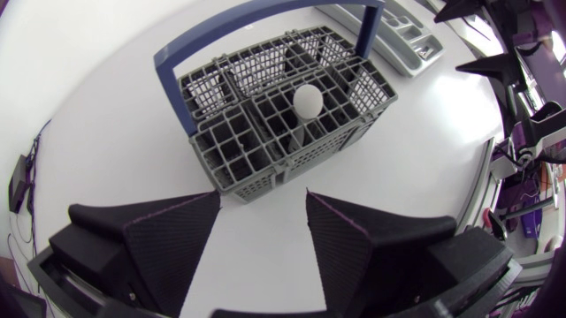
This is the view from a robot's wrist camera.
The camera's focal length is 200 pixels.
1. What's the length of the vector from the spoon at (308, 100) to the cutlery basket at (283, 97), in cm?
roughly 3.3 centimeters
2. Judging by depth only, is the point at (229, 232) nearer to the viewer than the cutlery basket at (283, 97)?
no
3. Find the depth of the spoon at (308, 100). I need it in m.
roughly 0.167 meters
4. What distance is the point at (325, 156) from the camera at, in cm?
roughly 26.9 centimeters
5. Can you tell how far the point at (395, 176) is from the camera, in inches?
roughly 11.0 inches
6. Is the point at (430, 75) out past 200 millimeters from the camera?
yes
